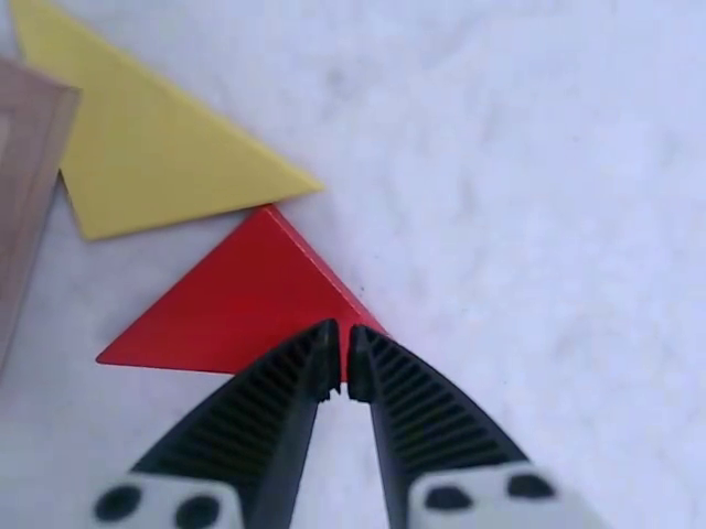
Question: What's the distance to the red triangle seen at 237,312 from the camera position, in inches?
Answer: Looks like 5.5 inches.

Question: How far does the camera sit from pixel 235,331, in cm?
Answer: It's about 14.0 centimetres away.

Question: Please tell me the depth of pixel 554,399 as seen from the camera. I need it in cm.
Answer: Close to 15.0 centimetres.

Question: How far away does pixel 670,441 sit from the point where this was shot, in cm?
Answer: I'd say 15.1 centimetres.

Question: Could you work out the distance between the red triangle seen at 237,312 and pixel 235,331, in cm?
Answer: It comes to 0.6 centimetres.

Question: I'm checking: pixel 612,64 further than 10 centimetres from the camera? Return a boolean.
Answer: true

